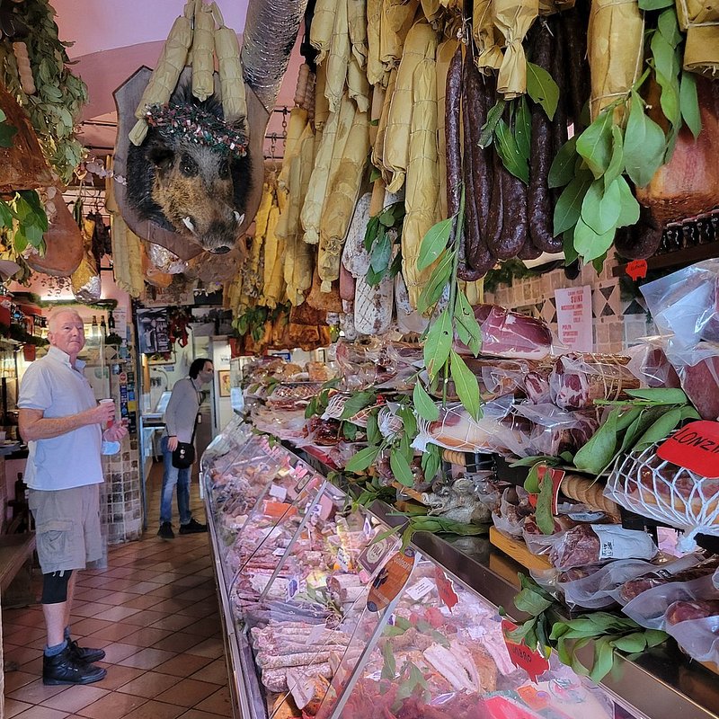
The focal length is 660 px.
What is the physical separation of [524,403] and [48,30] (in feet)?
8.51

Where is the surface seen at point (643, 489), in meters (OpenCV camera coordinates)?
(0.36, 0.16, 0.83)

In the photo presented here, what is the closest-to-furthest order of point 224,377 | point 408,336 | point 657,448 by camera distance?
point 657,448 < point 408,336 < point 224,377

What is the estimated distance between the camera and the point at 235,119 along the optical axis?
2859mm

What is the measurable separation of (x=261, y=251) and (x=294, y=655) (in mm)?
3412

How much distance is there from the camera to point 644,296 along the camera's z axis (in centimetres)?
97

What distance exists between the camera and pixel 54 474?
4.23m

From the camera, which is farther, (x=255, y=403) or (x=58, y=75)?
(x=255, y=403)

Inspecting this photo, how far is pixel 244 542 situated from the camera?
4.07 m

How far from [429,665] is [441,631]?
0.13 meters

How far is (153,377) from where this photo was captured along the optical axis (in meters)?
15.8

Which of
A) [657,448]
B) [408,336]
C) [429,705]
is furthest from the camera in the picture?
[408,336]

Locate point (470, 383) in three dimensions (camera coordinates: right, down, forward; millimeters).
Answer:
(208, 45, 1239)

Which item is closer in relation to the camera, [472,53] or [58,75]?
[472,53]

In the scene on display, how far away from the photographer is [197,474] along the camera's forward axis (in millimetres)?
12750

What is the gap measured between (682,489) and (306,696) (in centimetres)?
195

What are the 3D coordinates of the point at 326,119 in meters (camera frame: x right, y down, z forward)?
(-0.12, -0.89, 2.47)

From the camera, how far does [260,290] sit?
555cm

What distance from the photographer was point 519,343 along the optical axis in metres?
1.54

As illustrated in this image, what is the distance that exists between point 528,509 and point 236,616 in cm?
234

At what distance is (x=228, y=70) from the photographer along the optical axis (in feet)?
9.24

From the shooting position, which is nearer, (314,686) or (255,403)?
(314,686)

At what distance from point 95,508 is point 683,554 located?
13.7 feet
